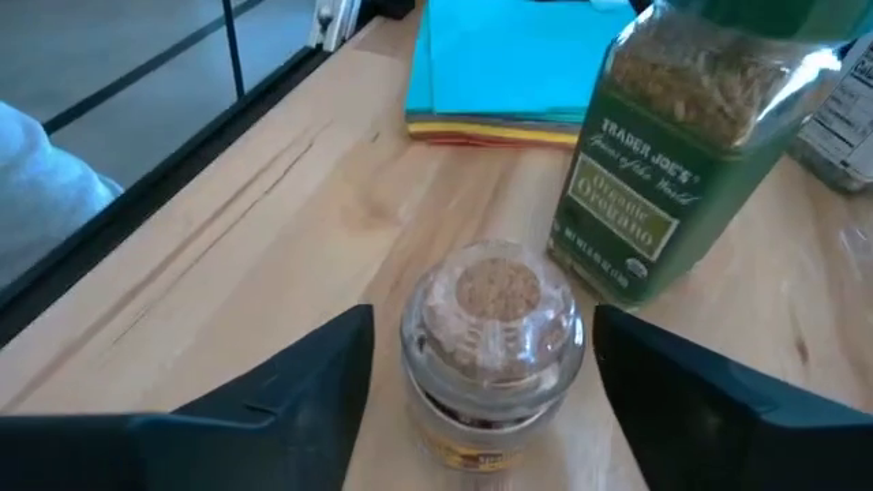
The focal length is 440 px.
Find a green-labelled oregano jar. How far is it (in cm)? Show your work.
Pixel: (655, 179)
Opposite edges: (608, 45), (767, 174)
Span in pixels = sqrt((767 - 608)^2 + (174 - 45)^2) = 205 px
Real span: about 5.4 cm
Depth = focal length * real span / span in pixels = 440 * 5.4 / 205 = 11.6 cm
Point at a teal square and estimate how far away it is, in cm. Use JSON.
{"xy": [525, 62], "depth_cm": 22.9}
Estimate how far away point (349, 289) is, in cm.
15.7
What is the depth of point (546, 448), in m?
0.125
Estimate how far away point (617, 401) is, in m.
0.093
